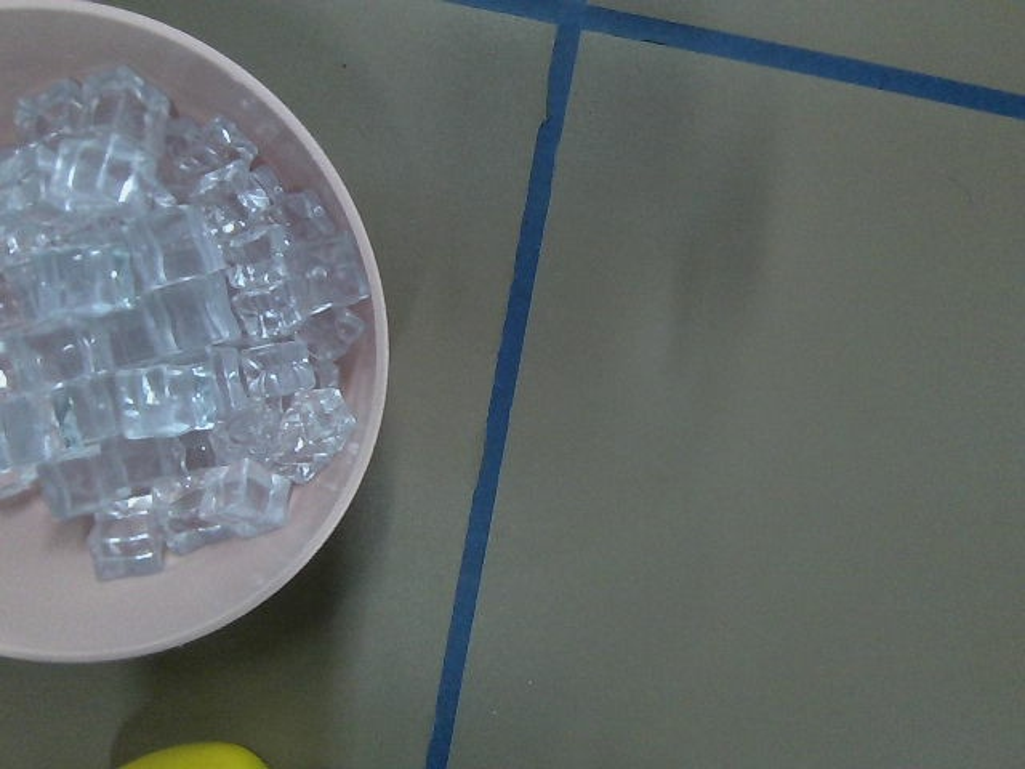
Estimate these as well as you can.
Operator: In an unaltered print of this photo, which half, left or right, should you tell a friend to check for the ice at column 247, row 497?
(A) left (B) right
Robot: (A) left
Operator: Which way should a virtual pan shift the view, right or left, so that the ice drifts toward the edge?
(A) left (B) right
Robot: (B) right
